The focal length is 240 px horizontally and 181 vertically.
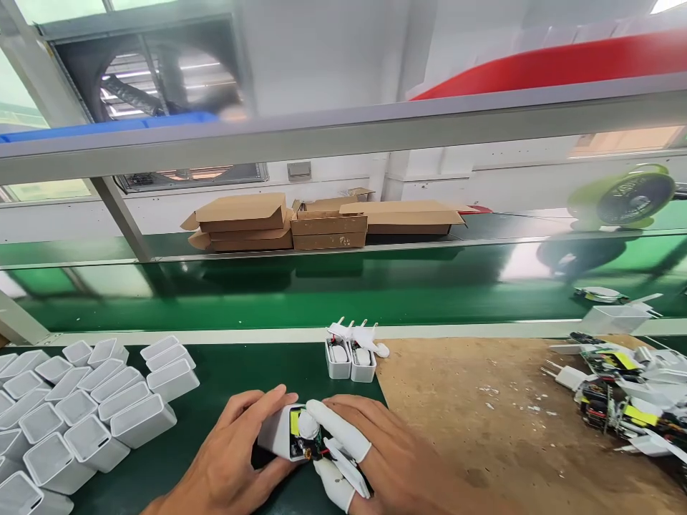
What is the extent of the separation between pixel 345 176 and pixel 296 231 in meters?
1.452

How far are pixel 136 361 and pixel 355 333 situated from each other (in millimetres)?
409

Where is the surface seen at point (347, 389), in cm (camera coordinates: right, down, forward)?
(0.3, 27.4, 39.2)

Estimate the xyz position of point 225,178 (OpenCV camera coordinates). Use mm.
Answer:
(-1067, -969, 1978)

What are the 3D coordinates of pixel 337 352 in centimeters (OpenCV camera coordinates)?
(-1.1, 19.0, 37.1)

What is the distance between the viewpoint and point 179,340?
0.351m

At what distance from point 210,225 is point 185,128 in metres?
0.528

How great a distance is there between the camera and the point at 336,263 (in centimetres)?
94.6

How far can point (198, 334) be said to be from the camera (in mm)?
370

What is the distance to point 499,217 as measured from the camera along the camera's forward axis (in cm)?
126.2

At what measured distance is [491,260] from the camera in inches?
100.72

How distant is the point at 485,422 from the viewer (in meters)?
0.352

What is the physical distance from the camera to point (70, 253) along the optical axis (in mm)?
1443

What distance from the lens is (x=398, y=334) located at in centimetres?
47.8

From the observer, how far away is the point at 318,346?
1.328 ft
